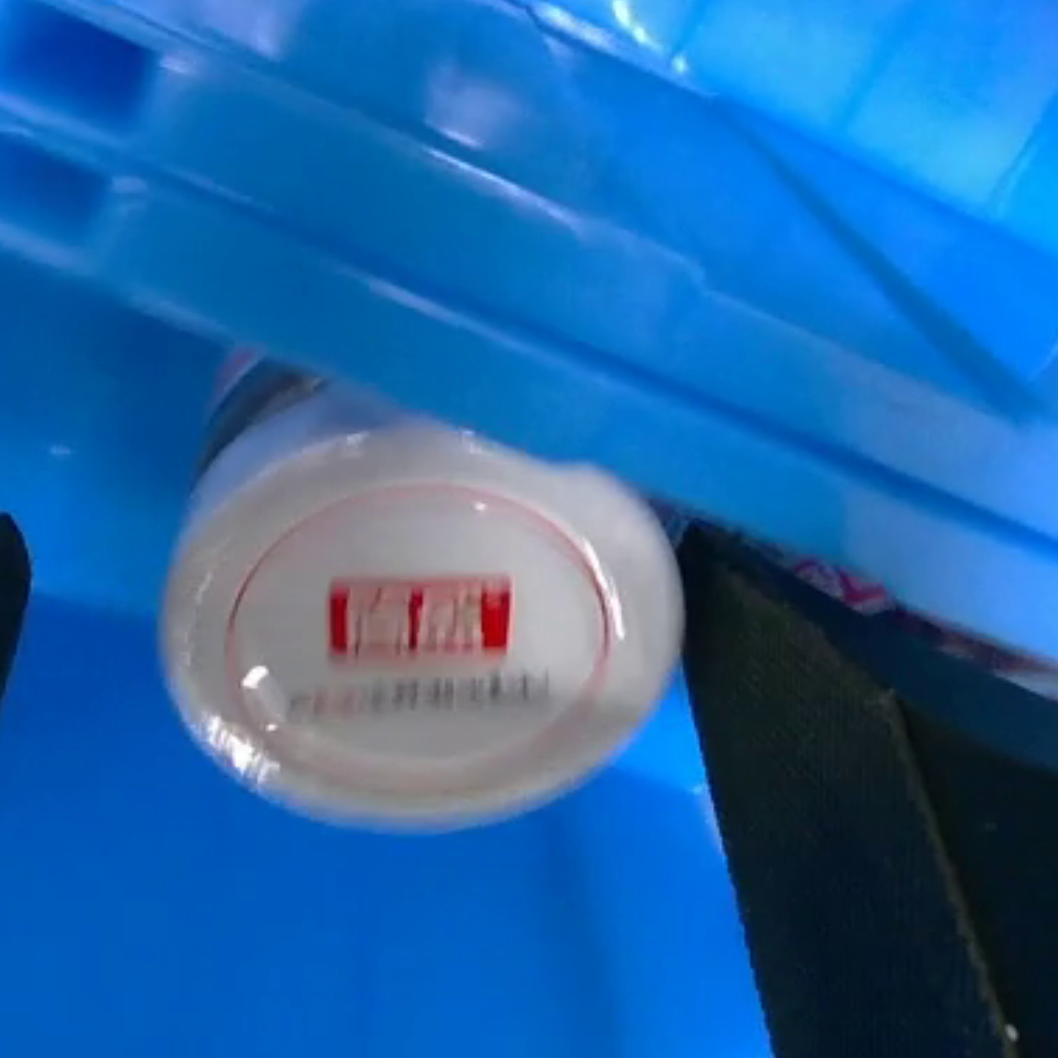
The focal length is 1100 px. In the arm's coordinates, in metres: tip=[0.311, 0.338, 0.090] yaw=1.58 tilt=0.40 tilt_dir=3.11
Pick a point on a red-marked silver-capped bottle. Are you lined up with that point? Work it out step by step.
Red-marked silver-capped bottle: at (421, 628)
Going straight down, the gripper lands at: (345, 547)
Offset right in the picture ≈ 0.010 m
Offset up in the picture ≈ 0.007 m (as if seen from straight overhead; perspective puts the point's pixel below the landing spot)
Picture right, in the arm's axes = (cos(yaw), sin(yaw)) = (cos(1.58), sin(1.58)) = (-0.009, 1.000)
Picture up, in the arm's axes = (-sin(yaw), cos(yaw)) = (-1.000, -0.009)
Move = offset right * picture right + offset up * picture up = 0.010 * (-0.009, 1.000) + 0.007 * (-1.000, -0.009) = (-0.007, 0.010) m
Goal = tip + move = (0.311, 0.338) + (-0.007, 0.010) = (0.304, 0.348) m
Distance to move = sqrt((-0.007)^2 + 0.010^2) = 0.012 m
Lined up (within 0.02 m)? 0.012 < 0.02, so yes
